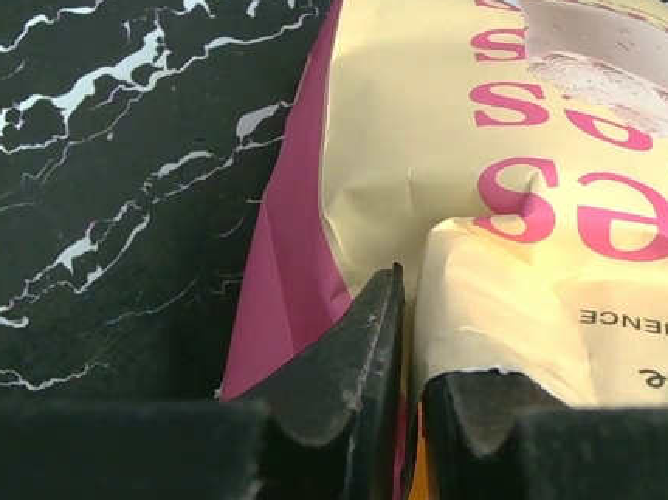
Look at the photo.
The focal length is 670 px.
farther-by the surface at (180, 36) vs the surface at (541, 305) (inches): 8.4
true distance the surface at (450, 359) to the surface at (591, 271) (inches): 1.7
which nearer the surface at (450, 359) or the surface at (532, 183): surface at (450, 359)
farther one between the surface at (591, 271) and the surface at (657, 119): surface at (657, 119)
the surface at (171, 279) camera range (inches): 11.8
